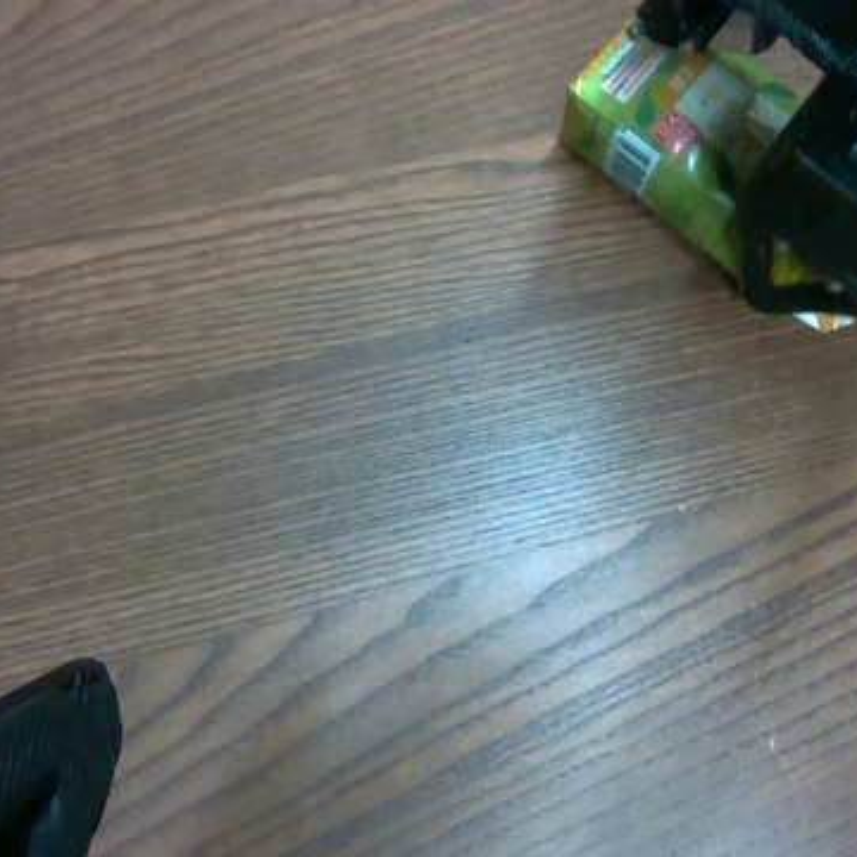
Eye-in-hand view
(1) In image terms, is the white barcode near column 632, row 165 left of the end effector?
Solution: nope
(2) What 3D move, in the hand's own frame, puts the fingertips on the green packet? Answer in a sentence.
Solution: Travel 60 millimeters right, 53 millimeters up and 232 millimeters forward.
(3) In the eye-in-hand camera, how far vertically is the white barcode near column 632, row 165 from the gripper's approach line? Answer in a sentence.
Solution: You need 34 millimeters up.
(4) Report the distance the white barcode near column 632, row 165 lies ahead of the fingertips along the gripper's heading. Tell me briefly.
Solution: Looks like 233 millimeters.
